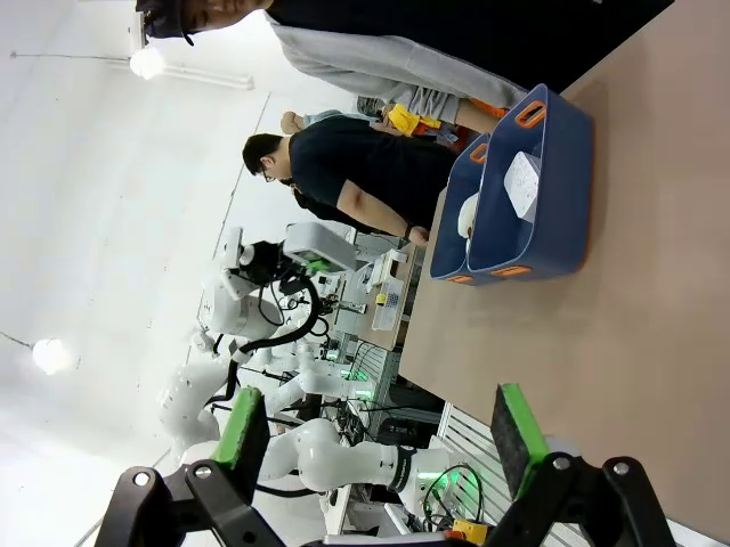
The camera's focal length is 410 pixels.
The distance between the lens and the basket at (565, 194) is 0.49 metres.
The point at (104, 16) has a depth from the camera of 3.13 metres.
The point at (607, 381) lies at roughly 0.40 metres from the camera.
The camera sees the point at (590, 456) at a depth of 0.38 metres.
From where the picture was taken, the point at (70, 31) is about 3.19 metres away.
Of the point at (437, 56) and the point at (235, 201), the one with the larger depth is the point at (235, 201).
